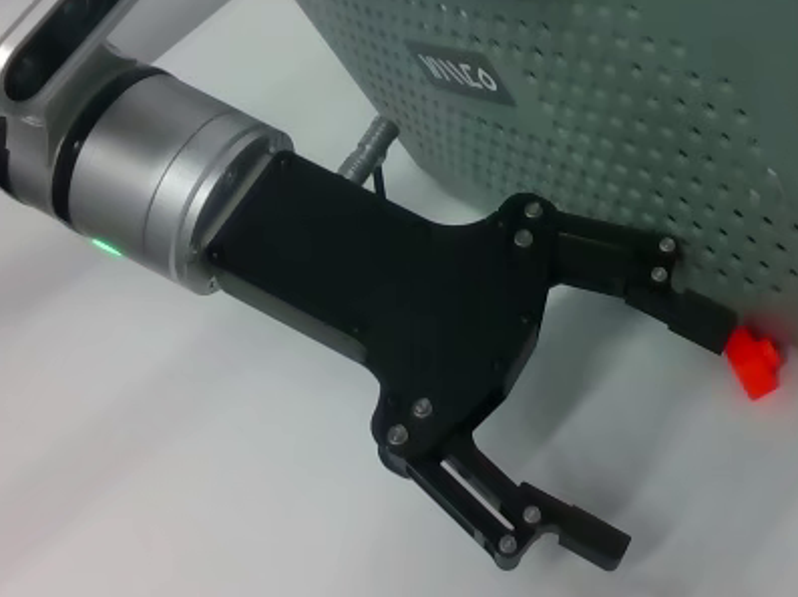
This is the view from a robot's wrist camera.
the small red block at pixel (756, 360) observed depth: 37 cm.
